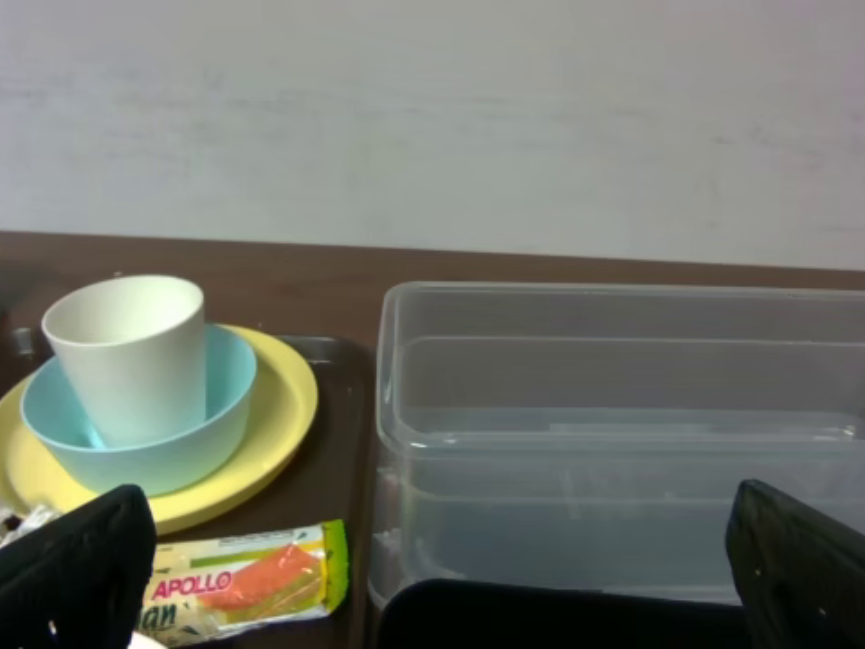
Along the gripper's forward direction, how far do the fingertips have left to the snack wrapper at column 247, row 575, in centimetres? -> 11.9 centimetres
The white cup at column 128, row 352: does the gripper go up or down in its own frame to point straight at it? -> Down
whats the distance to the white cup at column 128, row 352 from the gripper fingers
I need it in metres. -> 0.232 metres
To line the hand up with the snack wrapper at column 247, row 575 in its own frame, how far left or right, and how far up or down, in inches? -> Left by 3.2 inches, then down by 5.6 inches
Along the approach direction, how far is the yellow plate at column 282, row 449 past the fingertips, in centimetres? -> 19.3 centimetres
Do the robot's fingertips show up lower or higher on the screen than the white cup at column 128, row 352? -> Lower
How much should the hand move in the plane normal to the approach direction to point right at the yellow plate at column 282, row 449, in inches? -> Left by 3.3 inches, then down by 5.0 inches
